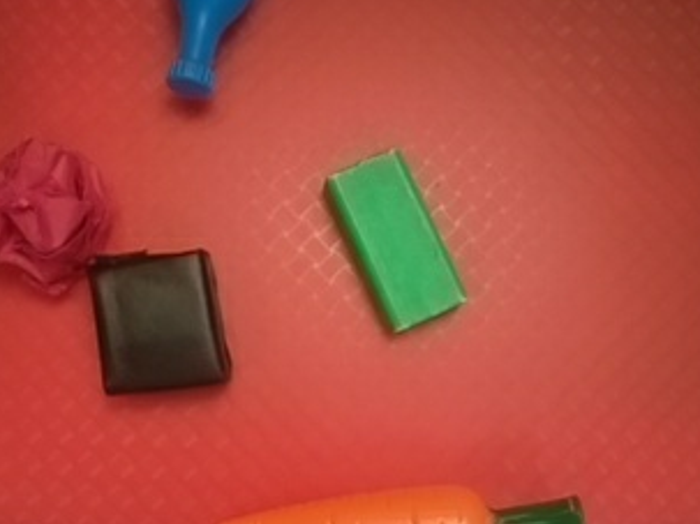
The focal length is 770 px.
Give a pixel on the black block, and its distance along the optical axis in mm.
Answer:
(160, 322), 250 mm

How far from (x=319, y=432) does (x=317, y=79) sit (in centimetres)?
12.6

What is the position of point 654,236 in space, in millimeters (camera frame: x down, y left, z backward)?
(-10, -110, -279)

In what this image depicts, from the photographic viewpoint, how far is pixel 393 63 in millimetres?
286

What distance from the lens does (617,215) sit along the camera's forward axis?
28.0cm

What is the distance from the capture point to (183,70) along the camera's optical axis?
262 mm

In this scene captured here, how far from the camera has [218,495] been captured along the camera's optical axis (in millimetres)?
252

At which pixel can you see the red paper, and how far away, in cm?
(35, 211), 23.6 cm

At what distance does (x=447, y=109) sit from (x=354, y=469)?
0.435 ft

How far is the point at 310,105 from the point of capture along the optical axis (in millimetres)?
281

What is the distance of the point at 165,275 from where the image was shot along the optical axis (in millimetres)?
252

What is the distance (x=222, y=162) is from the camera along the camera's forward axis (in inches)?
10.82

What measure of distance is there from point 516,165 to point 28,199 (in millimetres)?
166

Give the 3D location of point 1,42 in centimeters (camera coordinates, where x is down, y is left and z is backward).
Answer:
(-8.1, 12.7, -27.9)

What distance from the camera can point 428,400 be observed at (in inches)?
10.33

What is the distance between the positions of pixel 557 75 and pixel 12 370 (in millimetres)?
222
